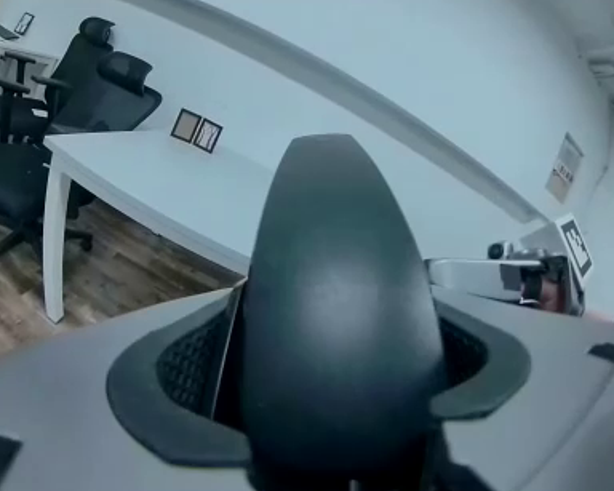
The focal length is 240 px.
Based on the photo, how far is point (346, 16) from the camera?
891mm

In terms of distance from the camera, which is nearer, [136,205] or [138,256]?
[136,205]

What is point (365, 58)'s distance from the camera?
0.997m

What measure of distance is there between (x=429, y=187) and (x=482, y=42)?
1056mm

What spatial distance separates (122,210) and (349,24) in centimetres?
133.7

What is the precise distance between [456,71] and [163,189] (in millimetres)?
1607

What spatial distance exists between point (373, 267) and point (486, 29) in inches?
75.43

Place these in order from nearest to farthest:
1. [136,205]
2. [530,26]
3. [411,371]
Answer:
[411,371] < [136,205] < [530,26]

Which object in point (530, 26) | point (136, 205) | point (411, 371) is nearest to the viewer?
point (411, 371)

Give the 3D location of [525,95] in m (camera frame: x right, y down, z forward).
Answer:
(1.544, -0.951, 1.072)

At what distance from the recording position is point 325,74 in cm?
114.9

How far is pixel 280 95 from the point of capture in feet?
3.949

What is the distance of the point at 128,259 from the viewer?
120.2 centimetres

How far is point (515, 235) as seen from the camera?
171.6cm

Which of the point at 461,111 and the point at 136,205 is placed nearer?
the point at 136,205

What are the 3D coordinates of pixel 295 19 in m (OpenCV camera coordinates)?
(-0.087, -1.152, 0.897)

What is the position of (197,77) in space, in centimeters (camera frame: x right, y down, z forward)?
(-68.0, -94.9, 113.3)

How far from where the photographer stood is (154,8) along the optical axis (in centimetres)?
89.6

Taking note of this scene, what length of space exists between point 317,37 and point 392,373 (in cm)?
140.8

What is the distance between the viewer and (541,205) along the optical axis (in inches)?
57.33

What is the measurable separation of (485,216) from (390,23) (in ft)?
5.132

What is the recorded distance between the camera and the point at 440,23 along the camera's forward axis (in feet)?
2.915

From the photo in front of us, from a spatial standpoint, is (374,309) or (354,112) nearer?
(374,309)
